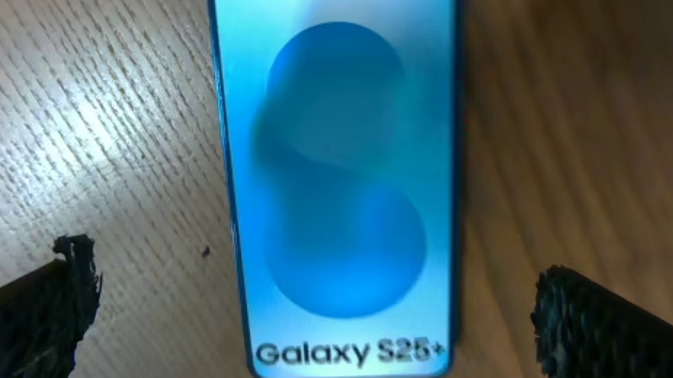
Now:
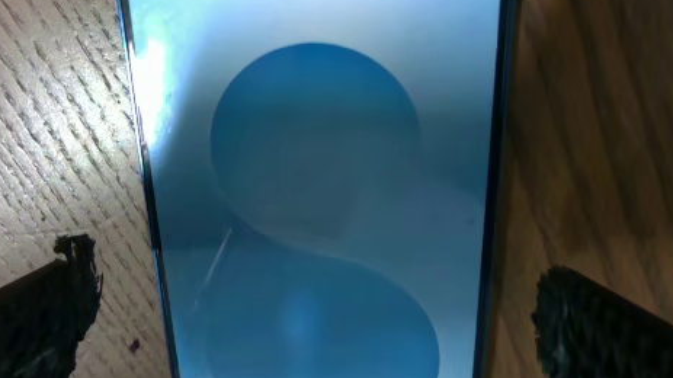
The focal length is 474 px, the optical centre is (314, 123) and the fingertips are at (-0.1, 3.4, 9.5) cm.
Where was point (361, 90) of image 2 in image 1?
[367, 53]
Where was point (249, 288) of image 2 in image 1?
[295, 200]
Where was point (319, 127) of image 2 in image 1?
[340, 78]
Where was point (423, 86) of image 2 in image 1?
[406, 47]
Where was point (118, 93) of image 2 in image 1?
[199, 63]
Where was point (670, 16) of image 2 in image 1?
[563, 2]
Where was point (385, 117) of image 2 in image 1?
[383, 71]
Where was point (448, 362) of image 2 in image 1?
[432, 247]
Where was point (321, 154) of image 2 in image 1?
[342, 98]
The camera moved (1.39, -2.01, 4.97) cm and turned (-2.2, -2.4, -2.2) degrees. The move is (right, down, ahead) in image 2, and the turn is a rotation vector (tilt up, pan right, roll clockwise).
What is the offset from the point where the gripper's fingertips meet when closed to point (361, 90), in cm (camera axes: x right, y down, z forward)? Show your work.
In image 1: (367, 53)
Lens distortion: small
With the camera's turn undone = (367, 53) rotated by (2.2, 2.4, 2.2) degrees = (391, 36)
Disparity in y = 36 − 90 = -54 px
Pixels from centre = 36 − 123 = -87 px
Depth = (focal length × move down − pixels from centre × move ahead) ÷ disparity = (474 × (-2.01) − (-87) × 4.97) ÷ (-54) = (-952.74 − (-432.39)) ÷ (-54) = -520.35 ÷ (-54) = 9.6 cm
Right of the camera = (x − centre x) × depth ÷ focal length = (361 − 314) × 9.6 ÷ 474 = 1.0 cm
Down from the camera = (y − centre y) × depth ÷ focal length = (90 − 123) × 9.6 ÷ 474 = -0.7 cm
Offset = (right, down, depth) − fingertips = (1.0, -0.7, 9.6) − (-0.1, 3.4, 9.5) = (1.1, -4.1, 0.1) cm
Is that point where the fingertips would close? no
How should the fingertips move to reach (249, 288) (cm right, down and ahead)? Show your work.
In image 1: (295, 200)
Lens distortion: small
With the camera's turn undone = (295, 200) rotated by (2.2, 2.4, 2.2) degrees = (312, 181)
Disparity in y = 181 − 288 = -107 px
Pixels from centre = 181 − 123 = 58 px
Depth = (focal length × move down − pixels from centre × move ahead) ÷ disparity = (474 × (-2.01) − 58 × 4.97) ÷ (-107) = (-952.74 − 288.26) ÷ (-107) = -1241 ÷ (-107) = 11.6 cm
Right of the camera = (x − centre x) × depth ÷ focal length = (249 − 314) × 11.6 ÷ 474 = -1.6 cm
Down from the camera = (y − centre y) × depth ÷ focal length = (288 − 123) × 11.6 ÷ 474 = 4.0 cm
Offset = (right, down, depth) − fingertips = (-1.6, 4.0, 11.6) − (-0.1, 3.4, 9.5) = (-1.5, 0.6, 2.1) cm
Is that point where the fingertips would close? no
